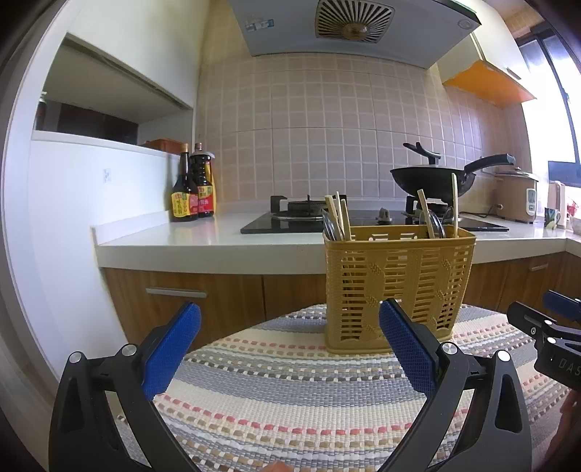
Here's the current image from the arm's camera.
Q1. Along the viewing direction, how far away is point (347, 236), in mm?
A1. 225

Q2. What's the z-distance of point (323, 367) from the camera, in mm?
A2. 230

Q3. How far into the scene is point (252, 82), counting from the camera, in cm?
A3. 81.3

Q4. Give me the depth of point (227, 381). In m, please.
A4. 0.213

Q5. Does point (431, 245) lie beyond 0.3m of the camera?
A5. no

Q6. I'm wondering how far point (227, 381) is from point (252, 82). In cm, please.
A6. 106.5

